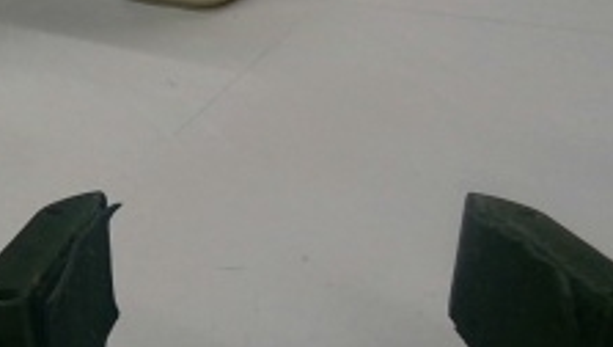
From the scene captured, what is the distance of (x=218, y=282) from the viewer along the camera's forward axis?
0.560ft

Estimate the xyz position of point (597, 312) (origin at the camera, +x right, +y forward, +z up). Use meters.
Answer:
(0.035, 0.075, -0.017)

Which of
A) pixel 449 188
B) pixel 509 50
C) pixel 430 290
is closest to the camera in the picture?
pixel 430 290

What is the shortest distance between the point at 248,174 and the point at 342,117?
48mm

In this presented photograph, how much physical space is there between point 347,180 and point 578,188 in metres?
0.07

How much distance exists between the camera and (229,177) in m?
0.21

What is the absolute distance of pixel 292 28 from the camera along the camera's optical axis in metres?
0.30

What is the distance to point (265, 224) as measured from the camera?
0.621ft

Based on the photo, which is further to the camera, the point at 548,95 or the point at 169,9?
the point at 169,9

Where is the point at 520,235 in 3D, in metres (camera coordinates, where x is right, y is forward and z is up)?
(0.031, 0.090, -0.009)

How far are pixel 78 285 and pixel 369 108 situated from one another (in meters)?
0.17

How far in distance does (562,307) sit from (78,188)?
173 mm

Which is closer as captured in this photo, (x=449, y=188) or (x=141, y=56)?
(x=449, y=188)

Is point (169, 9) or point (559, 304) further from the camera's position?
point (169, 9)

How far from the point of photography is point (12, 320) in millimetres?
65

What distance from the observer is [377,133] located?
22.7cm

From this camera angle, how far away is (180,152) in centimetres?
22.2

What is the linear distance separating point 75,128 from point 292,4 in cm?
13.9

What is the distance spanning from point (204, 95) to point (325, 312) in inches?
5.04

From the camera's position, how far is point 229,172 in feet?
0.69

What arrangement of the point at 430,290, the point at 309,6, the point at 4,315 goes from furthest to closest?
the point at 309,6 > the point at 430,290 > the point at 4,315

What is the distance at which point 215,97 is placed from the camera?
0.25m

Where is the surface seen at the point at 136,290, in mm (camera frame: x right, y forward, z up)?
(-50, 169, -34)
